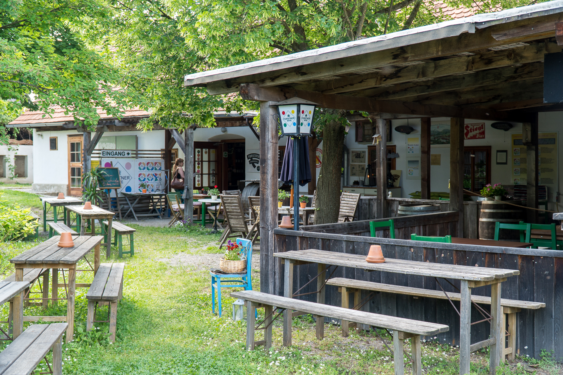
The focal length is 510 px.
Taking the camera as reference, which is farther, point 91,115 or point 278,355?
point 91,115

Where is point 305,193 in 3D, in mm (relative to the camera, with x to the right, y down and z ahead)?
(651, 153, 13891)

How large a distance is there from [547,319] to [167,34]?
20.9 ft

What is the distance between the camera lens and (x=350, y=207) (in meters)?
10.0

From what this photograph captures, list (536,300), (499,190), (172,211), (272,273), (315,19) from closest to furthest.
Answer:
(536,300) → (272,273) → (315,19) → (499,190) → (172,211)

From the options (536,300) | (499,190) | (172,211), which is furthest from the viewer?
(172,211)

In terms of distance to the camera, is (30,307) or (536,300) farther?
(30,307)

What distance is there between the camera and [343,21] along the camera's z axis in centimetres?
707

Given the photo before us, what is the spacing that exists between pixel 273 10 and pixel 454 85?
240 centimetres

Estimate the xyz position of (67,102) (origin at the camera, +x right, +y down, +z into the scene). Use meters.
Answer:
(-3.34, -1.33, 7.97)

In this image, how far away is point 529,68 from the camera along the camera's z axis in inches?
208

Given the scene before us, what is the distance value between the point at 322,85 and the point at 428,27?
2.20 meters

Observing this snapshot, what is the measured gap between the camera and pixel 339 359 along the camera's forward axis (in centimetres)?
421

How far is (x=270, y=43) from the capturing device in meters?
7.40

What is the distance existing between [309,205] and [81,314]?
7334mm

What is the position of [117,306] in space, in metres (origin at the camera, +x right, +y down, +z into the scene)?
(-1.65, 1.20, 5.13)

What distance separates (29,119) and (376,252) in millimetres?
16333

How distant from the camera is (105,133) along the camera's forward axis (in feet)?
57.0

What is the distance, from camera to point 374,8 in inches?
315

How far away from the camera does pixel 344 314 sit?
3.72 m

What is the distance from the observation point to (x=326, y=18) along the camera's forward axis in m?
6.60

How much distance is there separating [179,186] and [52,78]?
5.93m

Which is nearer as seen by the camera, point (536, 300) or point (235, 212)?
point (536, 300)
